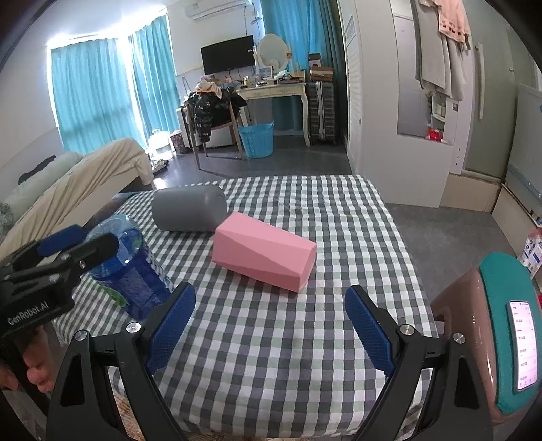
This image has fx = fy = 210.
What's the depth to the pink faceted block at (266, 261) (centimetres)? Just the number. 19.1
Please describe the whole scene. A table with a black and white checkered cloth holds a pink block and a dark grey block, while a gloved hand at the left holds a blue patterned object. Two dark gripper fingers reach in from the bottom. Behind the table is a room with blue curtains, a desk, a wall-mounted screen and a blue bin.
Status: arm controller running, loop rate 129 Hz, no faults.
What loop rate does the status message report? The reported loop rate is 129 Hz.
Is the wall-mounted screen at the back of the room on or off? The screen looks dark, as if it is off.
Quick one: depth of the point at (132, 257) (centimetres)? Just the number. 15.1
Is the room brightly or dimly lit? Brightly lit, with daylight.
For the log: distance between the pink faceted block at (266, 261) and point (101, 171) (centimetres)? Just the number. 155.9
